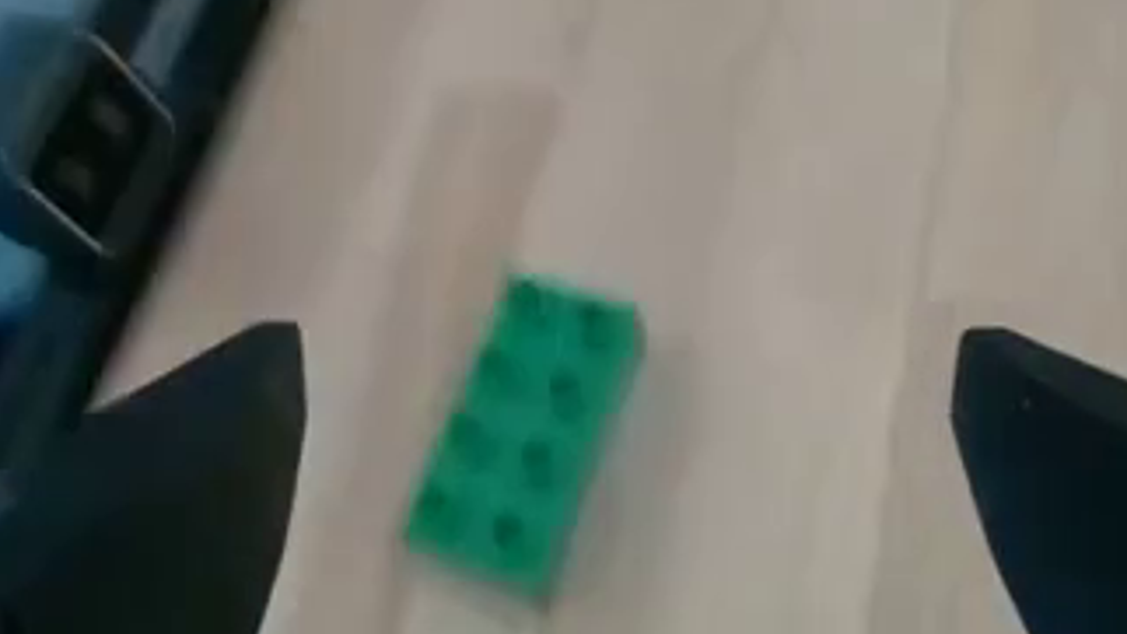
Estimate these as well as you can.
Operator: Would the green block go between two walls 60 millimetres apart?
Robot: Yes.
Operator: Please, the length of the green block?
Robot: Around 63 millimetres.
